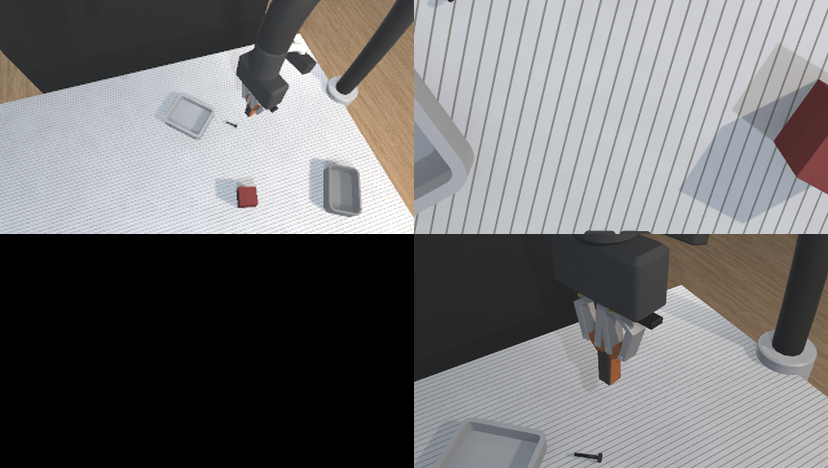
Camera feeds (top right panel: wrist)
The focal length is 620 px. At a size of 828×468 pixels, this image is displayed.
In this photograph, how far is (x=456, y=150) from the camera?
32.2 cm

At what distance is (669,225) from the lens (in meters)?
0.365

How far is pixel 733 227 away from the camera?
0.367 meters

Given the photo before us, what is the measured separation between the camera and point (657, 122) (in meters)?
0.340

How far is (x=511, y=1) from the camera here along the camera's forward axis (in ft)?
1.022

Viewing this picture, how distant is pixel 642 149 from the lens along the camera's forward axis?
0.346 meters

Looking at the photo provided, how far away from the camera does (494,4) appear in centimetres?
31.2

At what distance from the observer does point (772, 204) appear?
1.189 ft
